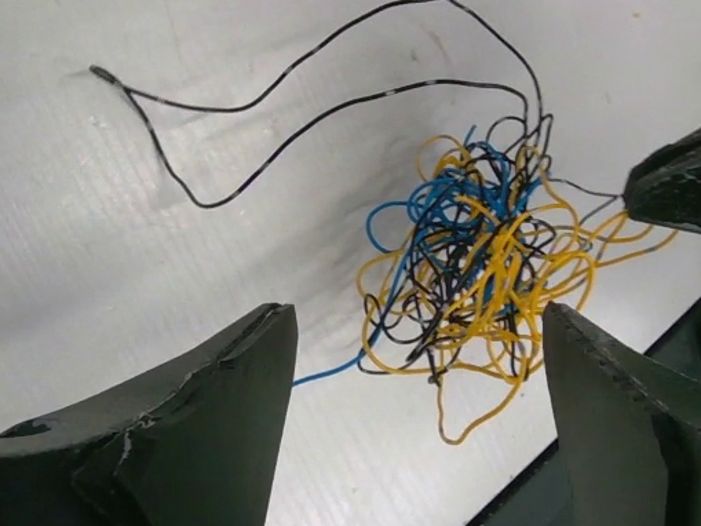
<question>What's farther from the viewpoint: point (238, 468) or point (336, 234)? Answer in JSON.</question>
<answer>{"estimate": "point (336, 234)"}</answer>
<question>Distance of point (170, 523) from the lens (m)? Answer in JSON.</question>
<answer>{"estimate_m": 0.082}</answer>
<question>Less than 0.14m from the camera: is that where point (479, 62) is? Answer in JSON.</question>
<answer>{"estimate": false}</answer>
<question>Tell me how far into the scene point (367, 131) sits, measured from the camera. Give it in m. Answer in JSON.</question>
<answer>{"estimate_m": 0.269}</answer>
